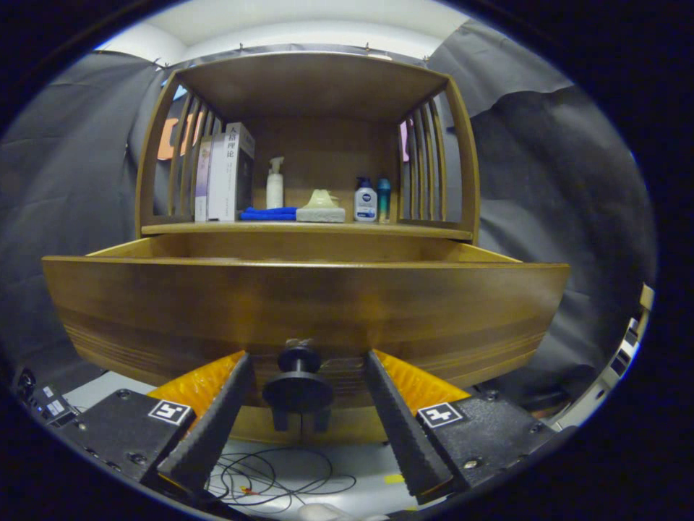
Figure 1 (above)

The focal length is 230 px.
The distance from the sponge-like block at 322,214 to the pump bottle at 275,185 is 32.2 cm.
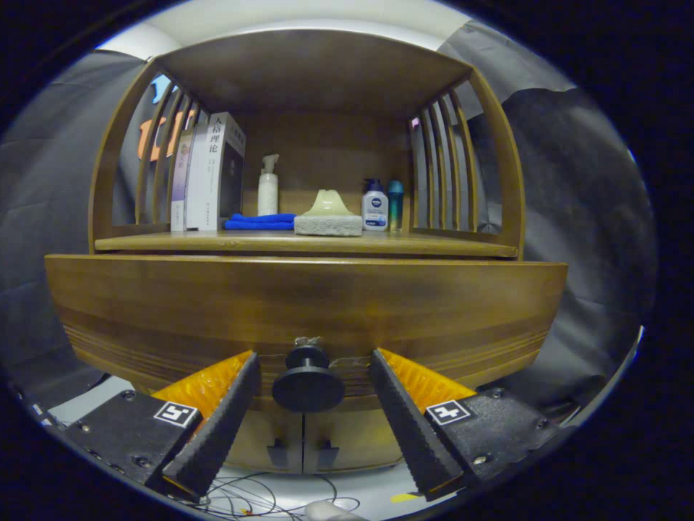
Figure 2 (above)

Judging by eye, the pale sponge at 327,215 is 23.4 cm from the camera.
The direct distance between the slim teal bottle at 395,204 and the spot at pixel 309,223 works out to 38.8 cm.
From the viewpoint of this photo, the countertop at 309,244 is 19.4 cm away.
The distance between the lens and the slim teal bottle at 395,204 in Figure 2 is 56.3 cm.
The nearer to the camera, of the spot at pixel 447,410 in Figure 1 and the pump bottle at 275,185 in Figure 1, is the spot at pixel 447,410 in Figure 1.
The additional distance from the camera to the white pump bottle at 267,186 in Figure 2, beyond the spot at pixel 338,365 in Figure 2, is 32.8 cm.
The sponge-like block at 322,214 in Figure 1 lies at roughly 33.1 cm from the camera.
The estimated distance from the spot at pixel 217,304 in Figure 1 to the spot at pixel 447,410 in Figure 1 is 13.7 cm.
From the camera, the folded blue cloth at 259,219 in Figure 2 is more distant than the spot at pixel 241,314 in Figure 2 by 26.2 cm.
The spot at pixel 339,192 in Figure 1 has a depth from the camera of 65.0 cm.
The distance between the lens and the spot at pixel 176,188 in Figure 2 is 33.1 cm.
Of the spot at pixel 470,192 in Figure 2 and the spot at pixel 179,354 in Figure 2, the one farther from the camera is the spot at pixel 470,192 in Figure 2.
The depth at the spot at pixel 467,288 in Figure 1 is 14.8 cm.
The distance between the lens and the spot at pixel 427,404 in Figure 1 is 8.0 cm.
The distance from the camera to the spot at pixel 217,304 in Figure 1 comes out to 12.2 cm.
